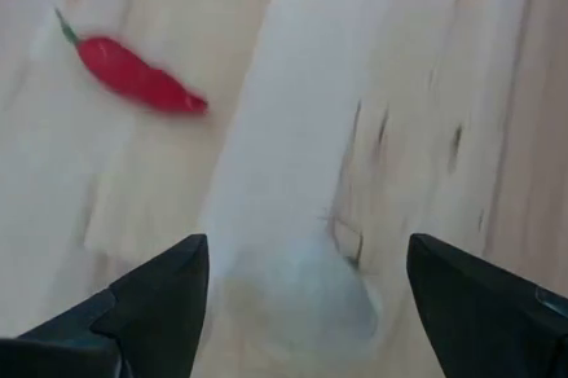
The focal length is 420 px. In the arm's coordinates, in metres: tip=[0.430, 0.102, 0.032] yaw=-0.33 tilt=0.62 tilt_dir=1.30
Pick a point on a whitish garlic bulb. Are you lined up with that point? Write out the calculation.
Whitish garlic bulb: pixel (307, 315)
Going straight down, the gripper lands at: (308, 256)
Offset right in the image ≈ -0.001 m
Offset up in the image ≈ -0.015 m
Image right, in the arm's axes = (cos(yaw), sin(yaw)) = (cos(-0.33), sin(-0.33)) = (0.946, -0.324)
Image up, in the arm's axes = (-sin(yaw), cos(yaw)) = (0.324, 0.946)
Move = offset right × image right + offset up × image up = -0.001 × (0.946, -0.324) + (-0.015) × (0.324, 0.946) = (-0.006, -0.014) m
Goal = tip + move = (0.430, 0.102) + (-0.006, -0.014) = (0.424, 0.088) m
Distance to move = √((-0.006)² + (-0.014)²) = 0.015 m
Lined up (within 0.02 m)? 0.015 < 0.02, so yes
